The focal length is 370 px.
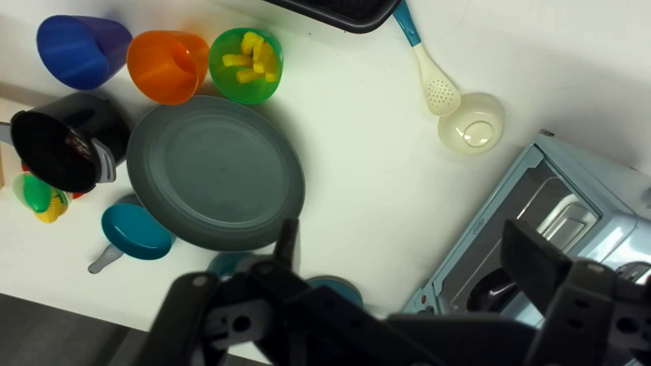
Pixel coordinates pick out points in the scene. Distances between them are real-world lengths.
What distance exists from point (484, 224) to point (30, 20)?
2.012 ft

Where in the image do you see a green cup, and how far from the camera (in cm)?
(244, 91), 42.3 cm

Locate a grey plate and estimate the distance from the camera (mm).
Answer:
[216,167], 551 mm

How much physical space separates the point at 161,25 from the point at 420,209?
1.364 ft

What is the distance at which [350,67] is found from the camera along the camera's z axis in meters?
0.45

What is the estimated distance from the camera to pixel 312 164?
526mm

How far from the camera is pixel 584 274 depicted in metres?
0.11

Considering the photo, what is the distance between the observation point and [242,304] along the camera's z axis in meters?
0.11

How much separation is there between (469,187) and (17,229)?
2.497ft

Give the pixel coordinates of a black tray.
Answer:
(350, 13)

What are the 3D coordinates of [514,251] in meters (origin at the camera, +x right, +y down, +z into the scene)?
(0.075, 0.027, 0.148)

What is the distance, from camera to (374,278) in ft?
2.07

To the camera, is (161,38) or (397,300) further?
(397,300)

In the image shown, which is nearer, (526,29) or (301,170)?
(526,29)

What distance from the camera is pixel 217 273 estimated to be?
614 millimetres

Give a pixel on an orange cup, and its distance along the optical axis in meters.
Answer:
[162, 66], 0.451 meters

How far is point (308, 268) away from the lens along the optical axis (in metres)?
0.63

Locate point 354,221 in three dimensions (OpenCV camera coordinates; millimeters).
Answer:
(42, 58, 572)

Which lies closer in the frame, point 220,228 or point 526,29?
point 526,29

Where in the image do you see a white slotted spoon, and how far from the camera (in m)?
[440,94], 0.448 m

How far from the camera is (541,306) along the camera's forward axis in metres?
0.13

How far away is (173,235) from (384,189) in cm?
33.4
